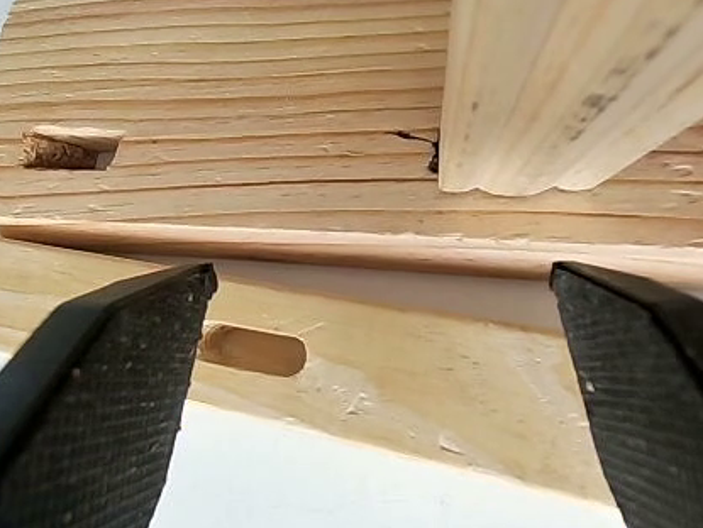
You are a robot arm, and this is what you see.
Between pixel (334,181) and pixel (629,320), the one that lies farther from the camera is pixel (334,181).
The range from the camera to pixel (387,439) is 11.9 cm.
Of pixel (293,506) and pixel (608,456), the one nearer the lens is pixel (608,456).
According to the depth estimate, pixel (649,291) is 7.3 cm from the camera.
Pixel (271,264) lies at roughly 15.0 cm from the camera.
